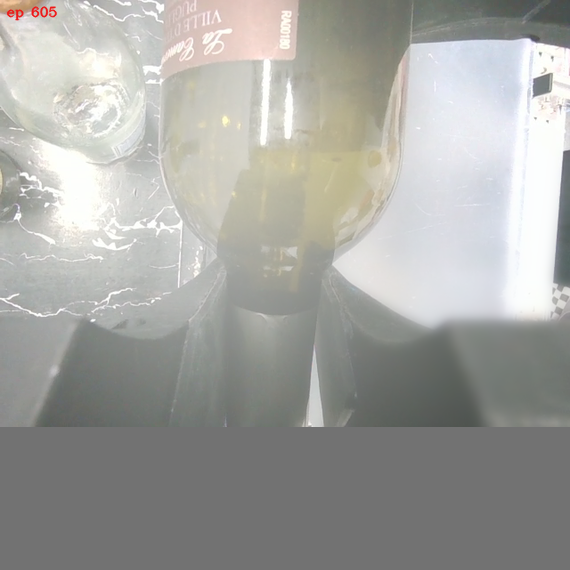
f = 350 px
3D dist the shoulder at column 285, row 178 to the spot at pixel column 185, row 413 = 54 mm
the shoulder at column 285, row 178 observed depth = 81 mm
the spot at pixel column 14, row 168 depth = 311 mm
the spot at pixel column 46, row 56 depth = 158 mm
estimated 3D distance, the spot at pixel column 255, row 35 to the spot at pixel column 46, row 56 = 136 mm
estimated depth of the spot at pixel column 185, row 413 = 71 mm
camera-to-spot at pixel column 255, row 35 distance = 74 mm
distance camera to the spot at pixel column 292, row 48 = 75 mm
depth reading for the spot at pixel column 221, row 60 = 77 mm
